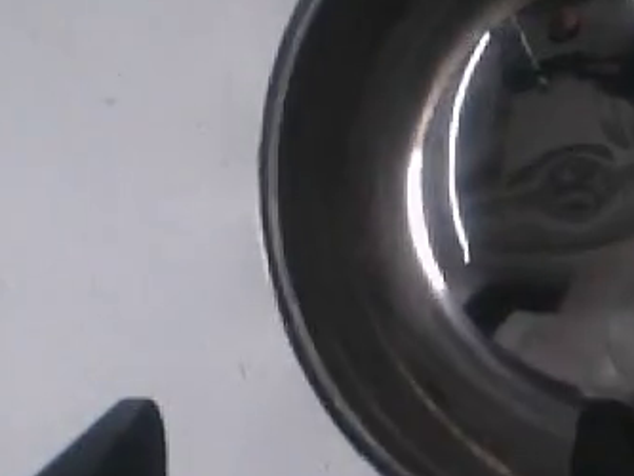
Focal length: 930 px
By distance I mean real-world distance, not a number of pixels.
The point at (12, 79) and the point at (629, 223) are 134 millimetres apart.
The picture puts the point at (12, 79) at a depth of 203 millimetres.
The range from the camera to the point at (204, 347) is 199 millimetres.
